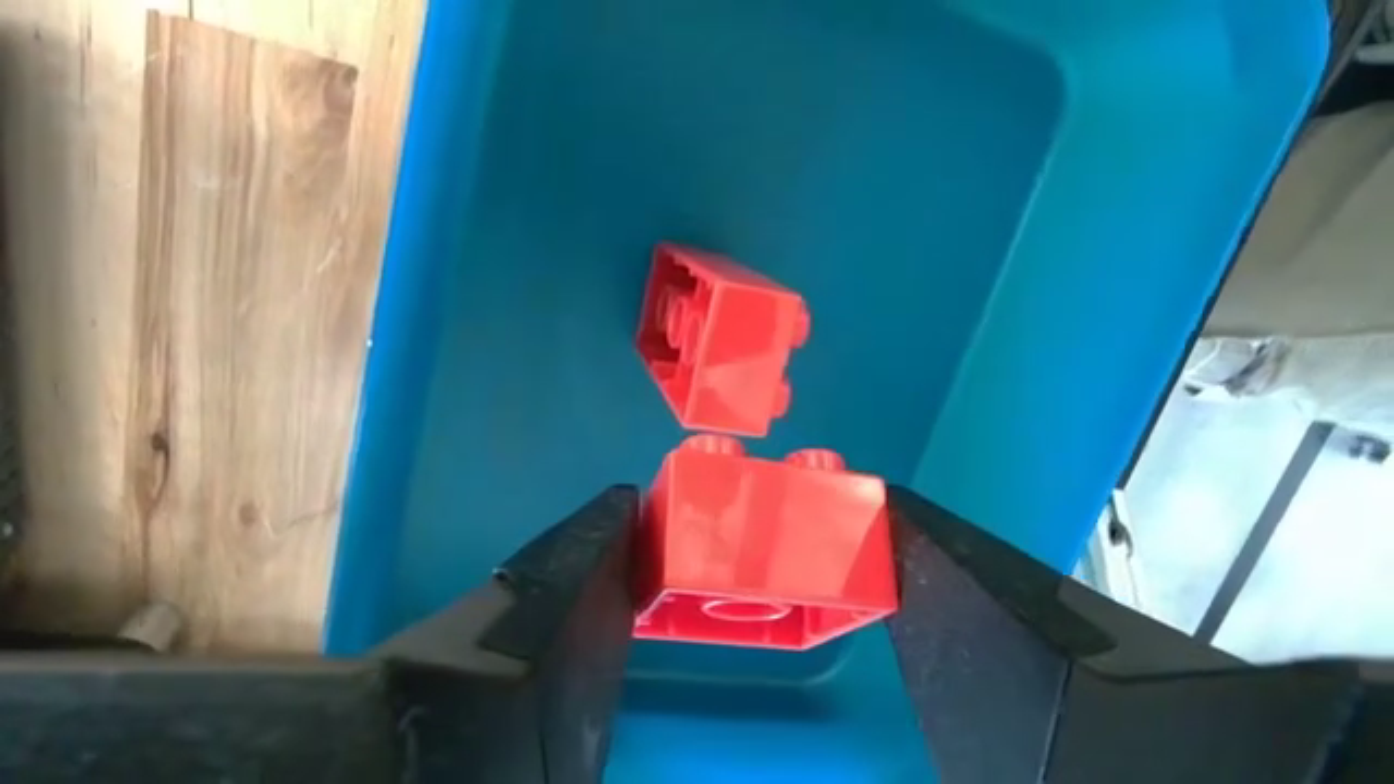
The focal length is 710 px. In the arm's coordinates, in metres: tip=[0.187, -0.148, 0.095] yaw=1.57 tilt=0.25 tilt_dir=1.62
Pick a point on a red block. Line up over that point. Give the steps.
Red block: at (761, 554)
Spot straight below the gripper: (767, 521)
Error right in the image: about -0.007 m
Error up in the image: about 0.005 m, ignoring height (the point only appears below the landing spot because of the viewpoint)
Image right, in the arm's axes = (cos(yaw), sin(yaw)) = (cos(1.57), sin(1.57)) = (0.001, 1.000)
Image up, in the arm's axes = (-sin(yaw), cos(yaw)) = (-1.000, 0.001)
Move = error right * image right + error up * image up = -0.007 * (0.001, 1.000) + 0.005 * (-1.000, 0.001) = (-0.005, -0.007) m
New position = tip + move = (0.187, -0.148) + (-0.005, -0.007) = (0.182, -0.155) m
Length of the move = sqrt((-0.005)^2 + (-0.007)^2) = 0.009 m
Already lined up (within 0.02 m)? 0.009 < 0.02, so yes
